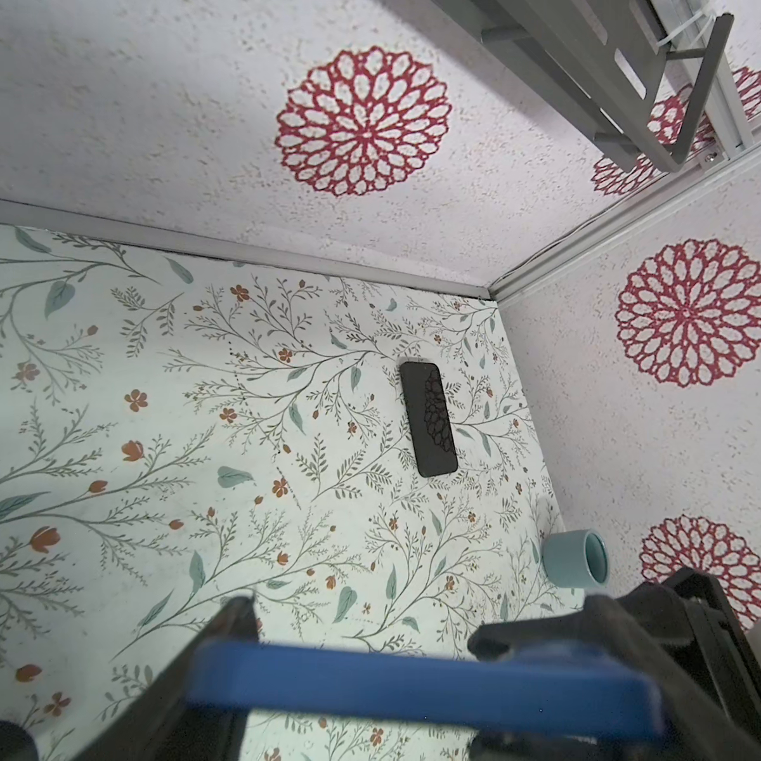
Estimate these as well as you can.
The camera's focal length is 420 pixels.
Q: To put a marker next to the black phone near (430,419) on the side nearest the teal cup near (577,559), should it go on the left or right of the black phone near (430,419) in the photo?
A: right
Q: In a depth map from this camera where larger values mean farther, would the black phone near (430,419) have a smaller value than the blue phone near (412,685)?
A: no
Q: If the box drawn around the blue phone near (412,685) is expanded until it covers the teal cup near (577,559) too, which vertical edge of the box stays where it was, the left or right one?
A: left
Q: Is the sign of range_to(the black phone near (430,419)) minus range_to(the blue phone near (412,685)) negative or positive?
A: positive
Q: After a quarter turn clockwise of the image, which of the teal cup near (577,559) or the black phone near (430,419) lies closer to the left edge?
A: the teal cup
